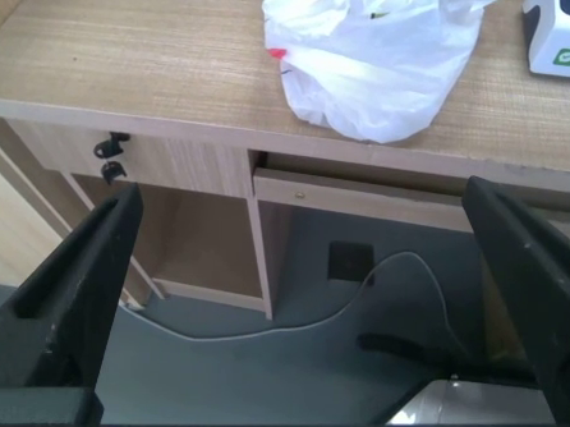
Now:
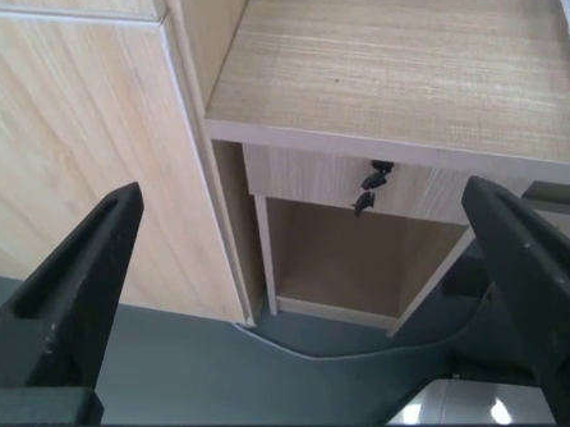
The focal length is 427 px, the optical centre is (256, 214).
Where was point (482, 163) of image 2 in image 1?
[176, 129]
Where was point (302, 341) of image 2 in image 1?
[186, 323]
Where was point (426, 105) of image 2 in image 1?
[142, 79]
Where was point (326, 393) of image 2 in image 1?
[202, 371]
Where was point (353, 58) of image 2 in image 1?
[99, 39]
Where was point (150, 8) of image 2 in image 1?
out of view
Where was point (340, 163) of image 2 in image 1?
[87, 134]
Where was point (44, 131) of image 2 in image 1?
out of view
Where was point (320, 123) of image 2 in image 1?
[42, 96]
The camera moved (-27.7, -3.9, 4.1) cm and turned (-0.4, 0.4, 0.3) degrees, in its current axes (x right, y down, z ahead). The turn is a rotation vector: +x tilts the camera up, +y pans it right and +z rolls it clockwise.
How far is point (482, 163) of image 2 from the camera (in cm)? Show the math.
In image 1: (176, 129)
Lens distortion: small
Without the rotation = (176, 129) rotated by (0.4, -0.4, -0.3) degrees = (172, 126)
Shift in x = 172 - 482 = -310 px
Pixels from centre = 172 - 256 = -84 px
Depth = (focal length × move right - pixels from centre × move ahead) / shift = (427 × (-27.7) - (-84) × 4.1) / (-310) = (-11827.9 - (-344.4)) / (-310) = -11483.5 / (-310) = 37.0 cm
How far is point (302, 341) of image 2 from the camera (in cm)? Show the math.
In image 1: (186, 323)
Lens distortion: small
Without the rotation = (186, 323) rotated by (0.4, -0.4, -0.3) degrees = (184, 320)
Shift in x = 184 - 302 = -118 px
Pixels from centre = 184 - 256 = -72 px
Depth = (focal length × move right - pixels from centre × move ahead) / shift = (427 × (-27.7) - (-72) × 4.1) / (-118) = (-11827.9 - (-295.2)) / (-118) = -11532.7 / (-118) = 97.7 cm
